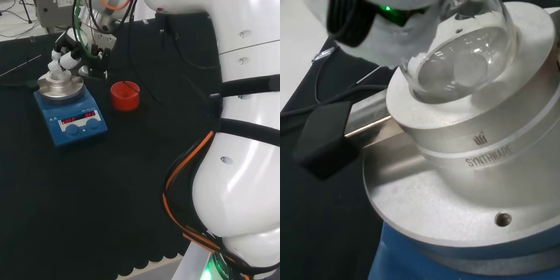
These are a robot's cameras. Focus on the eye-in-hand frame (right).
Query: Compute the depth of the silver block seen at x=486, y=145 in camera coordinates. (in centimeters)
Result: 13.6
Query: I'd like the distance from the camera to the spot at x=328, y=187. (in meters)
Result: 0.354
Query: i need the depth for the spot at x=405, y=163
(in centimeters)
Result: 17.0
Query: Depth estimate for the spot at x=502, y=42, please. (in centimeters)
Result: 13.3
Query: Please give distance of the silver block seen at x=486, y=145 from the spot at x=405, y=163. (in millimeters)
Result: 48
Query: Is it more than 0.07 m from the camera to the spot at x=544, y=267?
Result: yes
